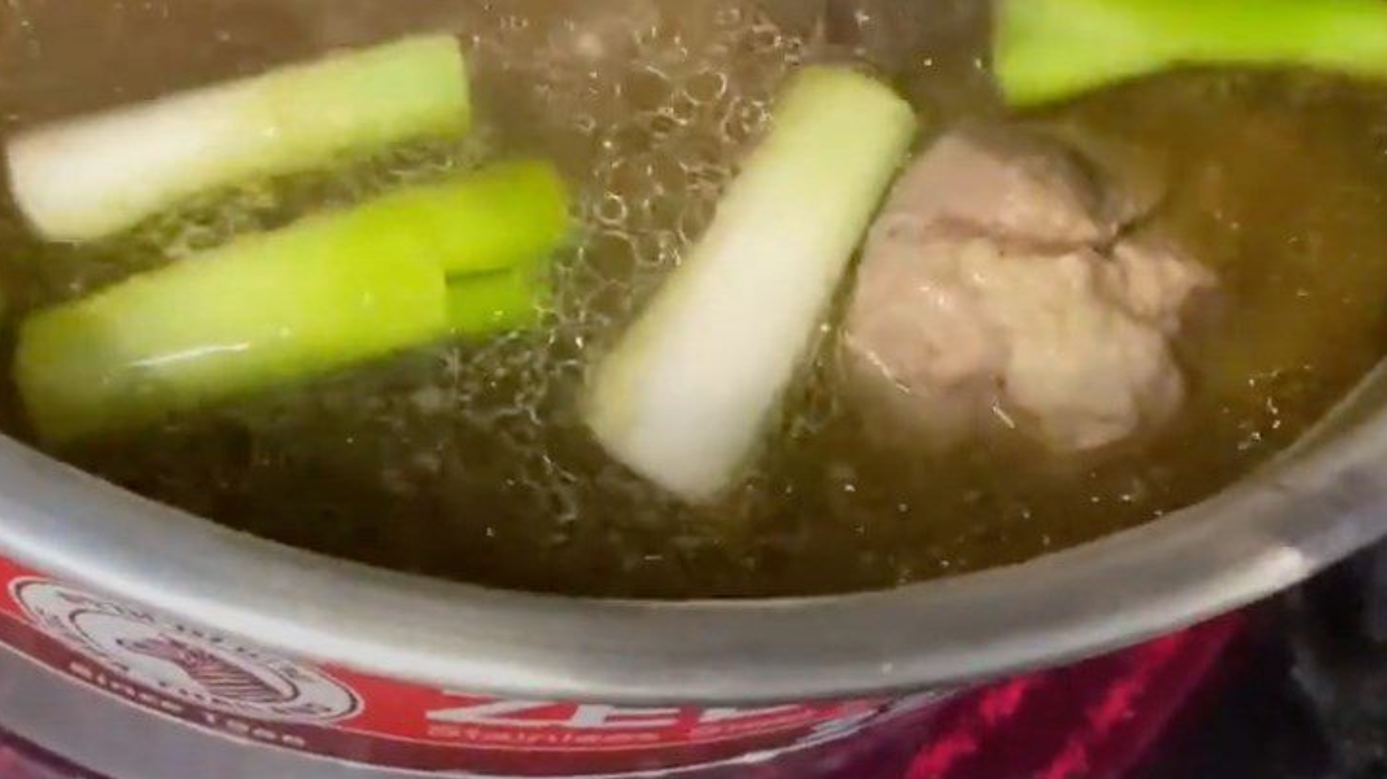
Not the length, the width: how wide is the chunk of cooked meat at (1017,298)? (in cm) 3.3 centimeters
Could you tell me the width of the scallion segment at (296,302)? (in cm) 1.4 centimeters
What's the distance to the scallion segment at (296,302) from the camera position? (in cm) 33.5 centimeters
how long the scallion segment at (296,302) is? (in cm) 5.5 centimeters
